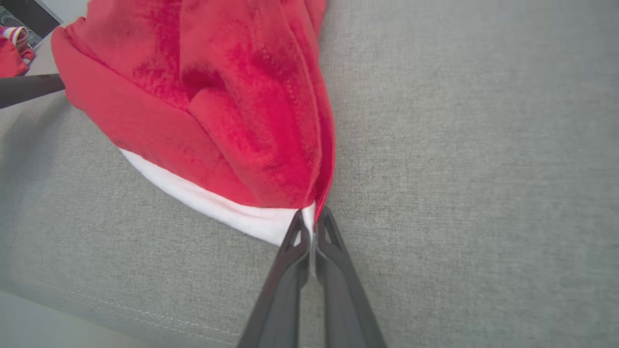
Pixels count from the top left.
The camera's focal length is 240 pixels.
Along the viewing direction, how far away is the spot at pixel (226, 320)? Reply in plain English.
The range from the camera to the spot at pixel (226, 320) is 11.0cm.
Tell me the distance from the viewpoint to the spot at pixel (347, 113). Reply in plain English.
The depth of the spot at pixel (347, 113) is 12.3cm.
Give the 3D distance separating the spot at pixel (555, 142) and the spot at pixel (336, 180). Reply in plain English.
The 3D distance between the spot at pixel (555, 142) and the spot at pixel (336, 180) comes to 9.0cm.
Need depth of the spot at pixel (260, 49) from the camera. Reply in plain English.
The camera is separated from the spot at pixel (260, 49) by 9.4cm.
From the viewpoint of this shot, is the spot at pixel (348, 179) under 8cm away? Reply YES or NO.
NO
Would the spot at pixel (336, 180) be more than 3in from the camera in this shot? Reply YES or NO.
YES
